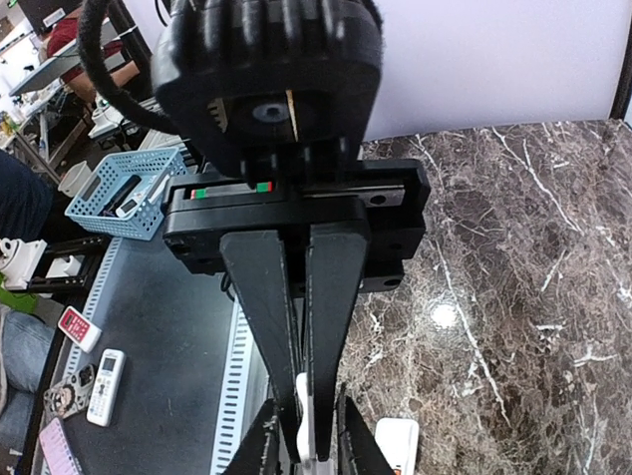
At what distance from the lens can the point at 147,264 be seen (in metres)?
0.612

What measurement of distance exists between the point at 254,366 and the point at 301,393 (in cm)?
37.2

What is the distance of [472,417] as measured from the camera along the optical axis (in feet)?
1.087

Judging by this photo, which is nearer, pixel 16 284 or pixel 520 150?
pixel 520 150

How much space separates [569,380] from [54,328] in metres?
1.013

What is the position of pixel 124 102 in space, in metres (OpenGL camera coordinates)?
(-0.062, 0.044, -0.092)

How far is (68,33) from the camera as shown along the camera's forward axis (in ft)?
2.785

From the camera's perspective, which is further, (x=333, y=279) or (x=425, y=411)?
(x=425, y=411)

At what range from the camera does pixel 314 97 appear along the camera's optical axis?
0.055m

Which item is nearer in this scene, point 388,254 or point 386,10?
point 388,254

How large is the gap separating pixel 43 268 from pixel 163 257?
0.436 metres

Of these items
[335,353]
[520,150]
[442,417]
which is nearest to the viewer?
[335,353]

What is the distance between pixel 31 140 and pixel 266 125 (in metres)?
3.671

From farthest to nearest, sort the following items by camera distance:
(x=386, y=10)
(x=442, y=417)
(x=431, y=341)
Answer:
1. (x=386, y=10)
2. (x=431, y=341)
3. (x=442, y=417)

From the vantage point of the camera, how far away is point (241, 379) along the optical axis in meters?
0.430

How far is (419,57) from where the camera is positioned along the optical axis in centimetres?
54.8

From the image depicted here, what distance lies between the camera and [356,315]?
0.451 metres

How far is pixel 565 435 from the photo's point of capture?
0.913ft

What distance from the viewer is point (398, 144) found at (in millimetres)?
635

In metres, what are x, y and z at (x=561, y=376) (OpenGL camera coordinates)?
(0.303, -0.170, -0.321)

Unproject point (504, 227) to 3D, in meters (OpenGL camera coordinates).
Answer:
(0.288, 0.016, -0.468)

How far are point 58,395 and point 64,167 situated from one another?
3253mm

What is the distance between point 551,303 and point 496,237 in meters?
0.131
